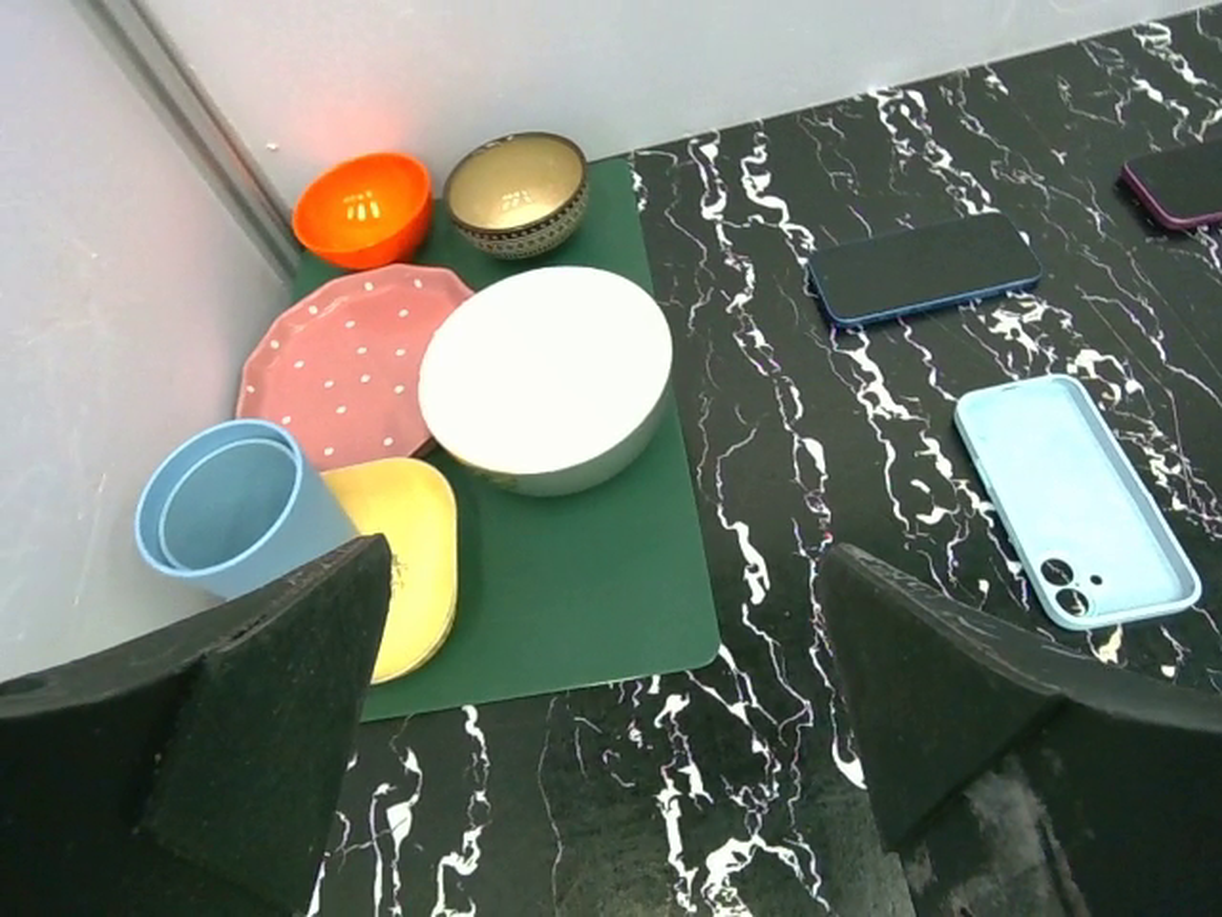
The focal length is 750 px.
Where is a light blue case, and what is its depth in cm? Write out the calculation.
Location: (1100, 554)
Endpoints: (1000, 386), (1137, 618)
Size in the image = √((1137 - 1000)² + (618 - 386)²) = 269 px
True size ≈ 15.2 cm
Depth = focal length · true size / size in the image = 750 · 15.2 / 269 = 42.4 cm
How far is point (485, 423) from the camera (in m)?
0.435
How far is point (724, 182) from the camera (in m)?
0.609
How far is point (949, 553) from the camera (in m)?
0.417
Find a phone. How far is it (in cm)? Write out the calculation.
Location: (965, 258)
Endpoints: (813, 292), (1028, 246)
Size in the image = √((1028 - 813)² + (292 - 246)²) = 220 px
True size ≈ 15.1 cm
Depth = focal length · true size / size in the image = 750 · 15.1 / 220 = 51.5 cm
